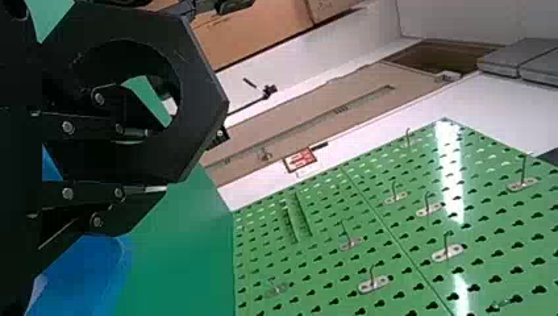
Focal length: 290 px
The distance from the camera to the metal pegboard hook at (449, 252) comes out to 27.8 inches.
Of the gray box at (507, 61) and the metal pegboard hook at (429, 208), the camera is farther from the gray box.
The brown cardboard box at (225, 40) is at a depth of 106.9 inches.
